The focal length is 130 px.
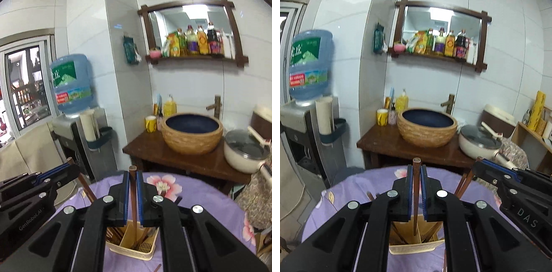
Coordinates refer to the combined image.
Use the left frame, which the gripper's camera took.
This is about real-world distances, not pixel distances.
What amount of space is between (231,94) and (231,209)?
74.6cm

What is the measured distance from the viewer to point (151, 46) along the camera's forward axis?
82.6cm

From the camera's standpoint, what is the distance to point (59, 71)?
23.33 inches

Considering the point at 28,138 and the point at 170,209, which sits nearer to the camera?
the point at 170,209

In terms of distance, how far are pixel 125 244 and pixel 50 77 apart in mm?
1121

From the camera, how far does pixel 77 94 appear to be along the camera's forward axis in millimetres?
696

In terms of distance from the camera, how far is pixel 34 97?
0.764 metres

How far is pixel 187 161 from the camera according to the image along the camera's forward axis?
0.621 meters

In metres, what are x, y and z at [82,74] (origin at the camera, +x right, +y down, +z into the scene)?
(-0.328, -0.389, 0.691)

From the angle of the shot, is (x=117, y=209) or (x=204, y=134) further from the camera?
(x=204, y=134)

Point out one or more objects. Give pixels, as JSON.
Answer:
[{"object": "cream utensil holder", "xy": [131, 249]}]

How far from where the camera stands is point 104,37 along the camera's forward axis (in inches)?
23.41

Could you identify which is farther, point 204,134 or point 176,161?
point 176,161

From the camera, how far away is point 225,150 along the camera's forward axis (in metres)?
0.528

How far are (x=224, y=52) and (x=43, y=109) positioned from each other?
1.367 metres

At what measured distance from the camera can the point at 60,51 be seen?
754mm

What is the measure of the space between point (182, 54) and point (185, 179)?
0.768 m

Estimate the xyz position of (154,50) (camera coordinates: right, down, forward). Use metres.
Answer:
(0.136, -0.641, 0.791)
